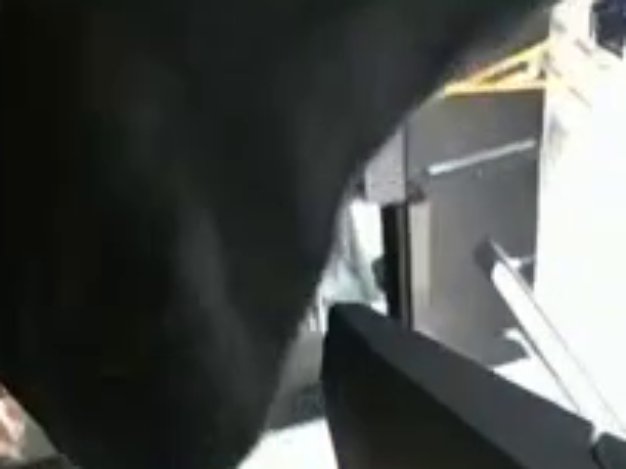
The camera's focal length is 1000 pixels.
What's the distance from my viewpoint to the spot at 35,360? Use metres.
0.113 metres

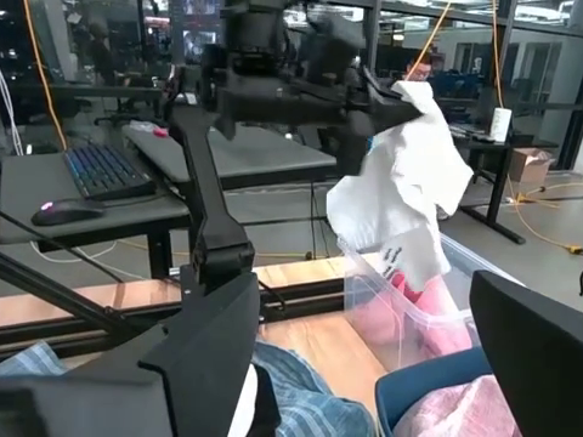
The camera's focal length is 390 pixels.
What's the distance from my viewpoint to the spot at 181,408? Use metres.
0.065 metres

